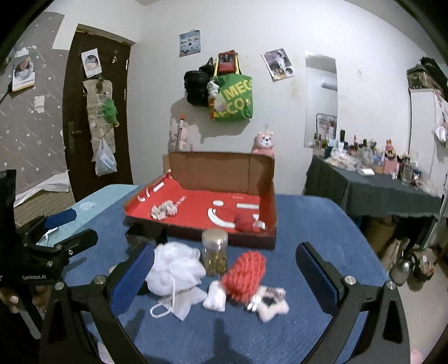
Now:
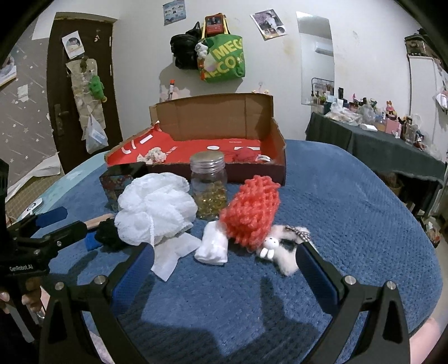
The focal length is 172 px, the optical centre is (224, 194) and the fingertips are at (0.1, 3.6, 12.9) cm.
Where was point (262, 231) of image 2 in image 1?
[249, 294]
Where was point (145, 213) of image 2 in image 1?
[169, 275]
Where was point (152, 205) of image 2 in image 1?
[174, 270]
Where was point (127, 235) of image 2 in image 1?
[154, 288]
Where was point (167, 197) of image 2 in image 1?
[185, 266]
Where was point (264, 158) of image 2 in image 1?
[260, 225]
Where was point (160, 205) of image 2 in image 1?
[180, 270]
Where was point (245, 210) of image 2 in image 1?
[239, 280]
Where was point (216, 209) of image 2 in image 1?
[219, 271]
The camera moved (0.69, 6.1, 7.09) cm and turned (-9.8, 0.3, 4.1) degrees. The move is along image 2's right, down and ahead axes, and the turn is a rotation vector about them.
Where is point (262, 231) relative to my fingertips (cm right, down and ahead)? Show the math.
Match in image 1: (249, 294)
Lens distortion: too large to triangulate
Depth by eye ~ 14.3 cm
Right of the camera ~ 3.3 cm
Down from the camera ~ 3.2 cm
Offset = (right, down, depth) - fingertips = (3.3, 3.2, 14.3) - (0.1, 3.6, 12.9) = (3.2, -0.4, 1.4) cm
Would the fingertips close on that exact spot? maybe
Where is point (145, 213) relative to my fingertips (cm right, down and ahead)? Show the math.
Match in image 1: (169, 275)
Lens distortion: too large to triangulate
Depth by eye ~ 15.4 cm
Right of the camera ~ -7.7 cm
Down from the camera ~ 1.9 cm
Offset = (right, down, depth) - fingertips = (-7.7, 1.9, 15.4) - (0.1, 3.6, 12.9) = (-7.8, -1.7, 2.5) cm
Would the fingertips close on that exact spot? no
